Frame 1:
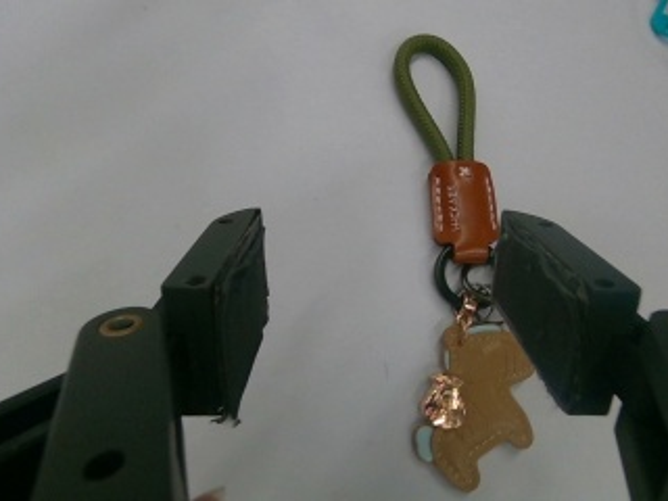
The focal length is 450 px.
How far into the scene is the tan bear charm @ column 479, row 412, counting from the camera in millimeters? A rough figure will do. Around 160 millimeters
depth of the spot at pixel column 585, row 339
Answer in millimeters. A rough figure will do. Around 76 millimeters
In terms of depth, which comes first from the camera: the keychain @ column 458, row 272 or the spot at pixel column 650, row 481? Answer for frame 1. The spot at pixel column 650, row 481
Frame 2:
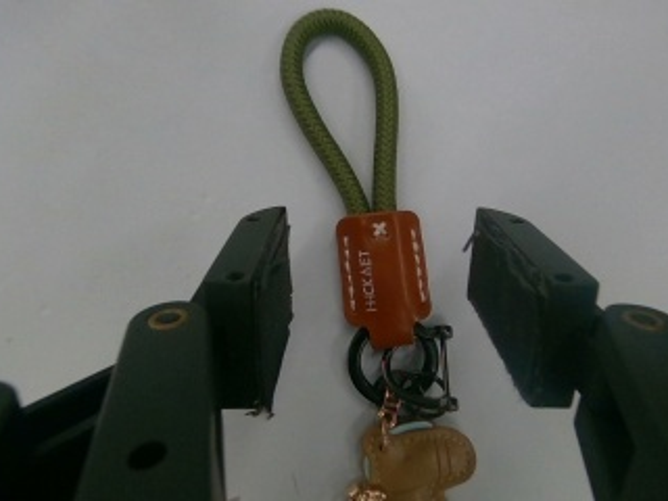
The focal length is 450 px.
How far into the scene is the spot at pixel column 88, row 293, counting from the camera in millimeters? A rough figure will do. Around 140 millimeters
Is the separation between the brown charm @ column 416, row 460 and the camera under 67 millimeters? No
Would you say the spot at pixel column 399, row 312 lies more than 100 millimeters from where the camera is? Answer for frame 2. Yes
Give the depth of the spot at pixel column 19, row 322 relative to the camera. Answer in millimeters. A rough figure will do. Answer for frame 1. Around 158 millimeters
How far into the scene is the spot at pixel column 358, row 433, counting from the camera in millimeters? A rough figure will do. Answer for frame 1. Around 161 millimeters
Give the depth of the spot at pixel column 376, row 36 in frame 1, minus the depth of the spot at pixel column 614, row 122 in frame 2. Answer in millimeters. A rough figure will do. 47 millimeters
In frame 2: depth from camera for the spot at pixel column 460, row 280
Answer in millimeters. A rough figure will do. Around 150 millimeters
